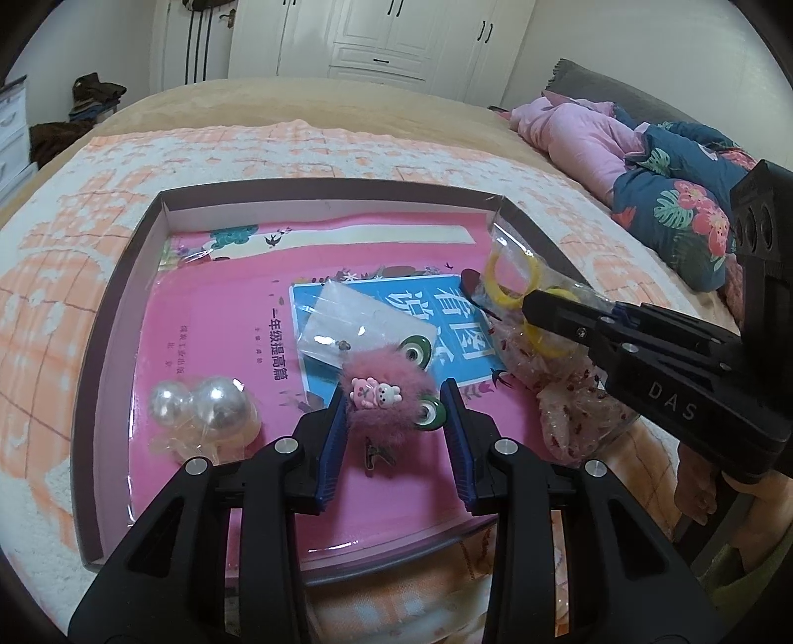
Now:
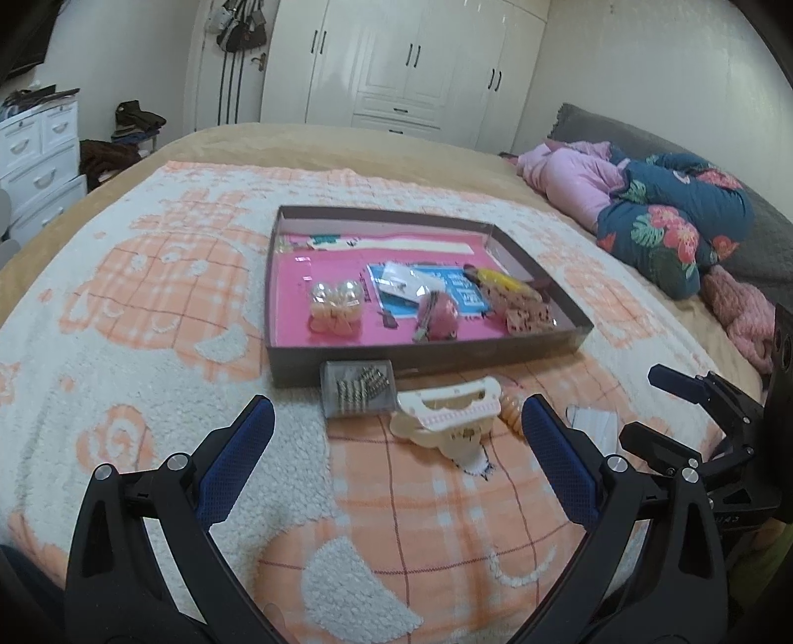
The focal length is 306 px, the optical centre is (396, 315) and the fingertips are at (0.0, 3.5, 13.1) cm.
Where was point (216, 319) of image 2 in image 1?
[64, 423]
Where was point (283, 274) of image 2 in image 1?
[151, 322]
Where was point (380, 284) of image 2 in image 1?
[302, 338]
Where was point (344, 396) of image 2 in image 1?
out of view
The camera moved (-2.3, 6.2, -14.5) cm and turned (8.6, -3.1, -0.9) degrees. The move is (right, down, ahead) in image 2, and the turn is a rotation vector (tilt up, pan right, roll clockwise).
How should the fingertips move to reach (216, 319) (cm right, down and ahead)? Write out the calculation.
Match in image 1: (64, 423)
Lens distortion: too large to triangulate
Depth ~ 22.0 cm
Right of the camera ~ -14.7 cm
Down from the camera ~ 0.3 cm
From the fingertips = (right, down, depth) - fingertips = (-14.7, 0.3, 22.0) - (0.0, 3.5, 13.1) = (-14.7, -3.2, 8.9) cm
Between the fingers? no
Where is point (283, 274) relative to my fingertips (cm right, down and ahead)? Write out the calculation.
Match in image 1: (151, 322)
Lens distortion: too large to triangulate
Depth ~ 28.4 cm
Right of the camera ~ -11.0 cm
Down from the camera ~ -4.0 cm
From the fingertips = (right, down, depth) - fingertips = (-11.0, -4.0, 28.4) - (0.0, 3.5, 13.1) = (-11.0, -7.5, 15.3) cm
Between the fingers? no
